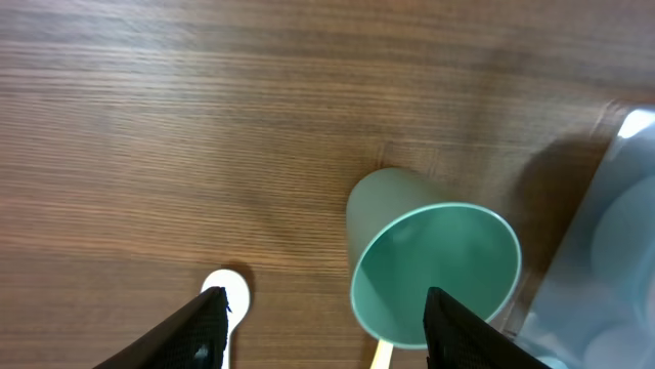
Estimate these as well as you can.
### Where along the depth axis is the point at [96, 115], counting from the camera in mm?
192 millimetres.

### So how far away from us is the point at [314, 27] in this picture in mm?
186 millimetres.

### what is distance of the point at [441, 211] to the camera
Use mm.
206 millimetres.

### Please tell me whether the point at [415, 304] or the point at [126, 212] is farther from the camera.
The point at [126, 212].

